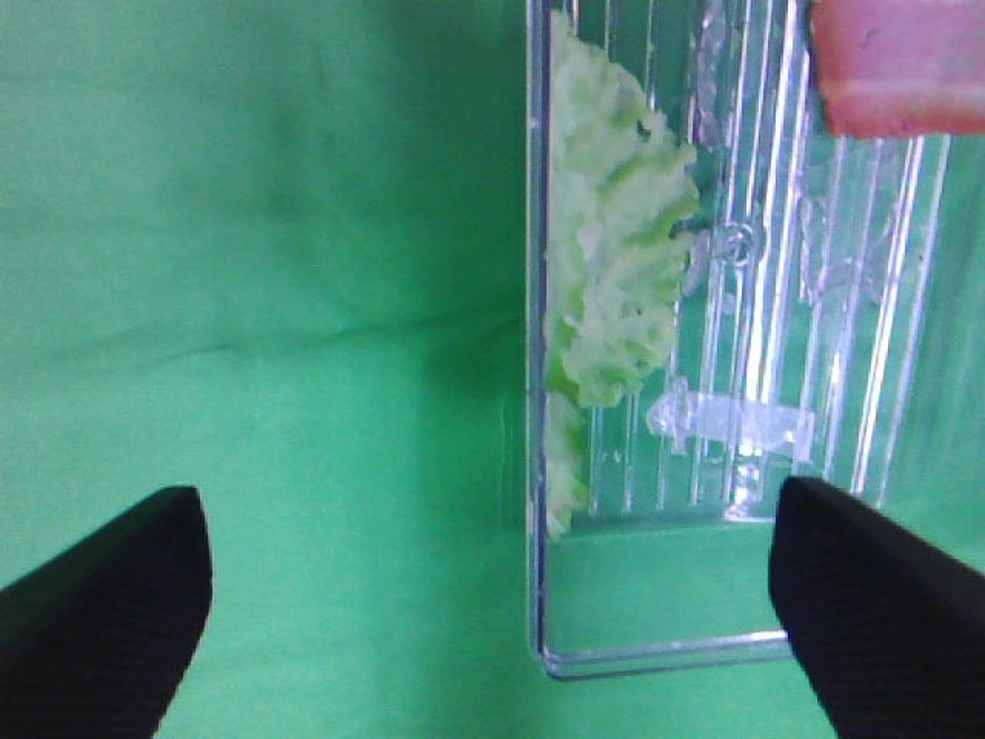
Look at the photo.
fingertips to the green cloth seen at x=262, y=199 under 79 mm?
nope
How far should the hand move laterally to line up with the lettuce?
right 38 mm
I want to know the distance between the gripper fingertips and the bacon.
170 mm
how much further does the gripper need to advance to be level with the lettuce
107 mm
